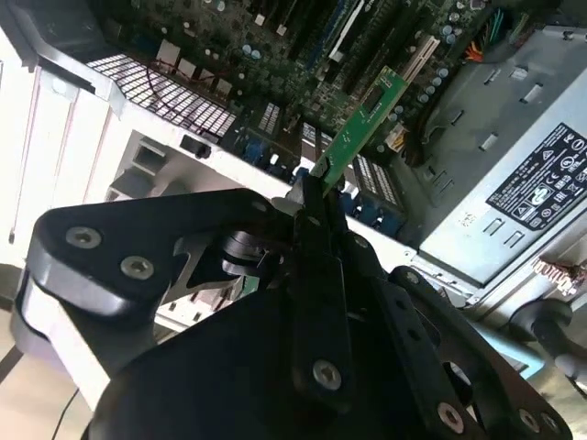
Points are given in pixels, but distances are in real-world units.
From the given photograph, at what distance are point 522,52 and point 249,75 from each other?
0.749 feet

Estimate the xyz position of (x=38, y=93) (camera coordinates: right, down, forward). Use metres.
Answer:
(-0.275, -0.135, 0.390)

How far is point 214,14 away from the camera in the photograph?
326mm

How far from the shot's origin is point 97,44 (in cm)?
28.8

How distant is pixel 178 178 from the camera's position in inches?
16.88

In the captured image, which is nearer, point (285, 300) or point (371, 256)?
point (285, 300)

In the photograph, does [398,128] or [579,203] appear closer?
[579,203]

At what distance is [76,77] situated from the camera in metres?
0.232

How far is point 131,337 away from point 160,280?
0.041 feet

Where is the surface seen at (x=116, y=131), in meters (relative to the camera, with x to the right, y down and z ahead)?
(-0.199, -0.097, 0.408)

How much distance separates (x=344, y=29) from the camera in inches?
10.44

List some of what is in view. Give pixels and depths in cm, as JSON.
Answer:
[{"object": "motherboard", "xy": [303, 37], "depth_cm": 33.1}, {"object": "ram", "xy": [363, 121], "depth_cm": 15.7}]

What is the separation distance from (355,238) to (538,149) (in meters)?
0.169

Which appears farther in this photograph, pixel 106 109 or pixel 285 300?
pixel 106 109

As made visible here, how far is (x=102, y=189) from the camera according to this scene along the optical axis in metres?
0.447

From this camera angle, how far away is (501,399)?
8.7 cm

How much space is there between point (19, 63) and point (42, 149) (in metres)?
0.245

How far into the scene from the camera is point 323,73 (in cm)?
29.1
